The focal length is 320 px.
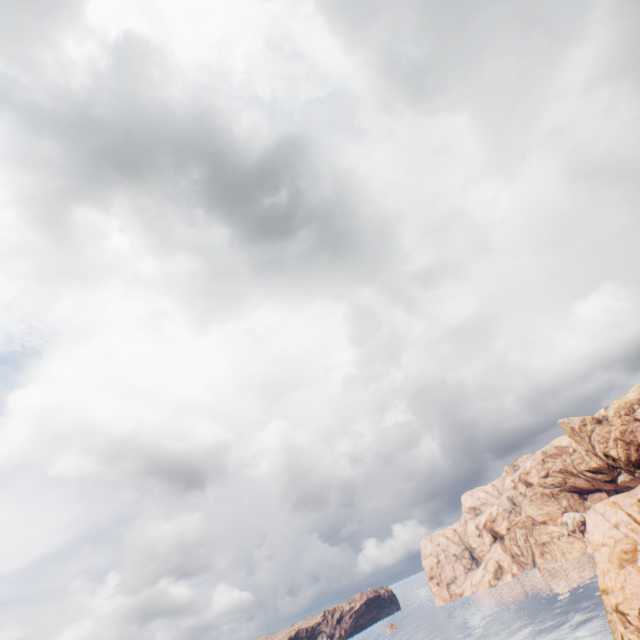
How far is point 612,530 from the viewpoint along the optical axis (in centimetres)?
6062

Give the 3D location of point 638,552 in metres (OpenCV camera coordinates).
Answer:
(55.83, 40.76, 56.09)

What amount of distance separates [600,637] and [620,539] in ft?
78.1

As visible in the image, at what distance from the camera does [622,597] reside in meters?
56.3

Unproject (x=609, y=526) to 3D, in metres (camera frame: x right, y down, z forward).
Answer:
(55.41, 39.53, 61.25)

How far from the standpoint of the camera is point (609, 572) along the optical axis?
2323 inches

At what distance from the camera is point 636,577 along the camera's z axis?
182 feet

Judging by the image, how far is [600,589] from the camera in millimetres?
59188

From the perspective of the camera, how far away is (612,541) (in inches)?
2371

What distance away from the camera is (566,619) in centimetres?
7912

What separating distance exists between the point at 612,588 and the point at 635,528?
1203 cm

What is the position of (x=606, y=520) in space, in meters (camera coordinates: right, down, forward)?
(55.68, 38.96, 62.19)

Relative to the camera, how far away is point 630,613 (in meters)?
54.8

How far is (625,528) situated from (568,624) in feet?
125

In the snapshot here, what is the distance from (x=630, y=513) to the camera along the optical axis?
5716cm
